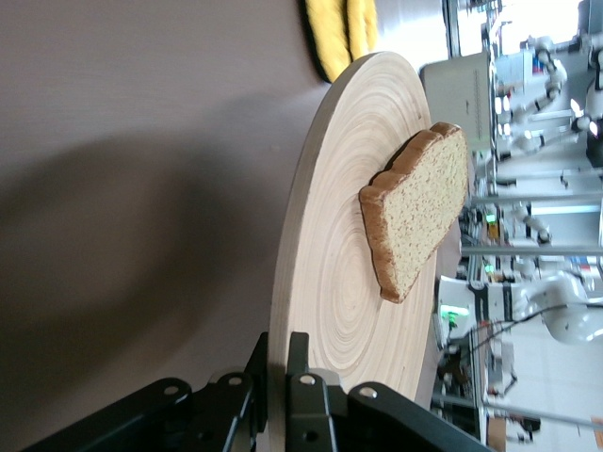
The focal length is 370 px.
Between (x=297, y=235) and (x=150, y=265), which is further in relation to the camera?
(x=150, y=265)

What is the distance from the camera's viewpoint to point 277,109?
36.7 cm

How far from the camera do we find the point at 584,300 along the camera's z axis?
950mm

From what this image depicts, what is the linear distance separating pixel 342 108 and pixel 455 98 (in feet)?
2.883

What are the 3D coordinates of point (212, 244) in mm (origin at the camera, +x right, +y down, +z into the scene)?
(-71, 11, 283)

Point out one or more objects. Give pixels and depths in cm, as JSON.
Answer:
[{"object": "plate", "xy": [325, 245], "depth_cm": 20.8}]

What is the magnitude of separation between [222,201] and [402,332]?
19.3 cm

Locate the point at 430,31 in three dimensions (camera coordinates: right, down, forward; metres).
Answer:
(0.402, -0.635, 1.159)

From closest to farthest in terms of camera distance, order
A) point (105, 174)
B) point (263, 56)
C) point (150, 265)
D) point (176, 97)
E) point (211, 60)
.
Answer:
point (105, 174)
point (150, 265)
point (176, 97)
point (211, 60)
point (263, 56)

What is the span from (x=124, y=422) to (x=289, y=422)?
44 mm

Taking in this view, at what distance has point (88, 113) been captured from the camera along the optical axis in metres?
0.199

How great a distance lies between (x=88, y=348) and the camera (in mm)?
196

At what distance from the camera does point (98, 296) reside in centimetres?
20.2

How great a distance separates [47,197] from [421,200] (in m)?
0.234

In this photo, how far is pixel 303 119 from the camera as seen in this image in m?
0.414

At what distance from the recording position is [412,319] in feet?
1.106

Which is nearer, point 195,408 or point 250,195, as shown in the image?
point 195,408

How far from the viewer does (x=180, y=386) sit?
113 millimetres
